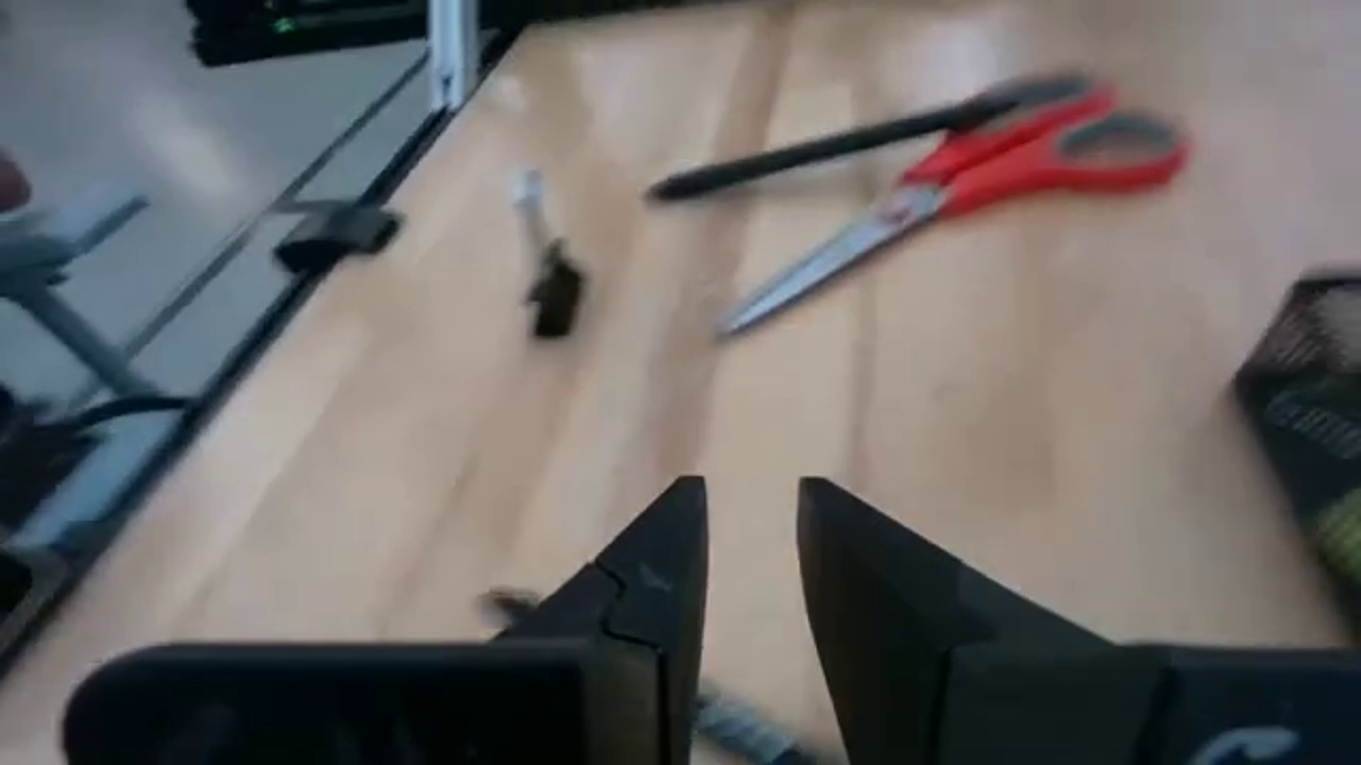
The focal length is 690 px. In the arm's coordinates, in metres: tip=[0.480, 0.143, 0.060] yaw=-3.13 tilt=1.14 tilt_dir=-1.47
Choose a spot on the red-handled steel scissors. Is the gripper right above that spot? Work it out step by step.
Red-handled steel scissors: at (1060, 145)
Going straight down, the gripper lands at: (788, 664)
Error right in the image ≈ 0.117 m
Error up in the image ≈ 0.171 m
Image right, in the arm's axes = (cos(yaw), sin(yaw)) = (cos(-3.13), sin(-3.13)) = (-1.000, -0.012)
Image up, in the arm's axes = (-sin(yaw), cos(yaw)) = (0.012, -1.000)
Move = error right * image right + error up * image up = 0.117 * (-1.000, -0.012) + 0.171 * (0.012, -1.000) = (-0.115, -0.172) m
Goal = tip + move = (0.480, 0.143) + (-0.115, -0.172) = (0.365, -0.029) m
Length of the move = sqrt((-0.115)^2 + (-0.172)^2) = 0.207 m
Lined up (within 0.02 m)? 0.207 >= 0.02, so no
